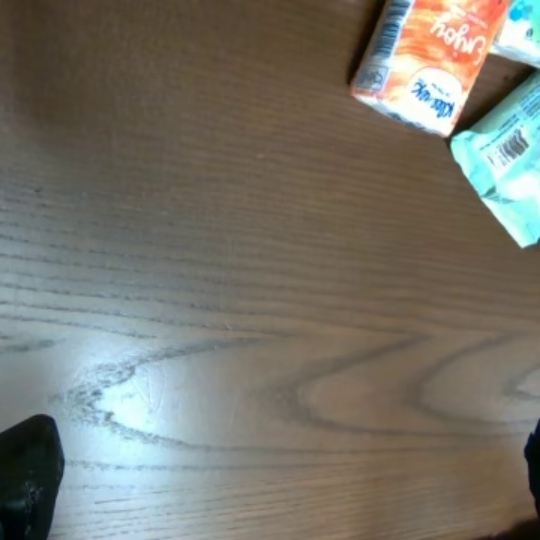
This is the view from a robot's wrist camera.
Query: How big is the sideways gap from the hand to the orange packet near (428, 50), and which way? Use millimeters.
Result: Right 63 mm
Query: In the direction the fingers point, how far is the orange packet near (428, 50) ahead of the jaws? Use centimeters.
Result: ~17.1 cm
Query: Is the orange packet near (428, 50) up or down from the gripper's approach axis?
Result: Up
